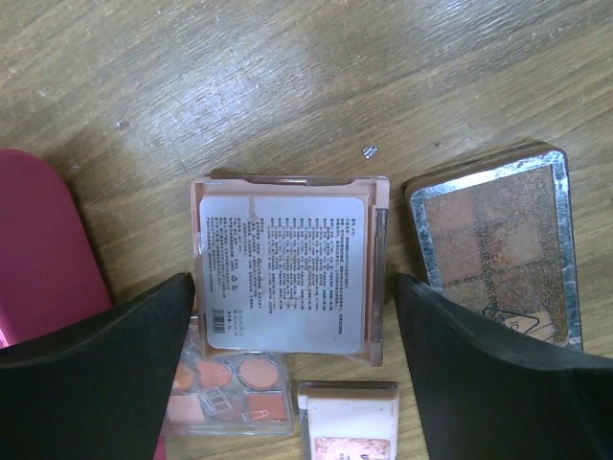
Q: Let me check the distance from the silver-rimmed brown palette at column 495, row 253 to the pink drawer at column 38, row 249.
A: Approx. 16.0 centimetres.
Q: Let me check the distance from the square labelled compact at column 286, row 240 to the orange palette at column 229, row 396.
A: Approx. 9.2 centimetres.
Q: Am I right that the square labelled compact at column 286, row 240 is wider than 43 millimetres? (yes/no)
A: Yes.
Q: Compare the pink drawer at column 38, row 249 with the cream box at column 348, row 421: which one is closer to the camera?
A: The pink drawer.
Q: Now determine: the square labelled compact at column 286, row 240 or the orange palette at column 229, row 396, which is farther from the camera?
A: The orange palette.
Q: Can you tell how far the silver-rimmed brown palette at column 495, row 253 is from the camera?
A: Approx. 13.6 centimetres.
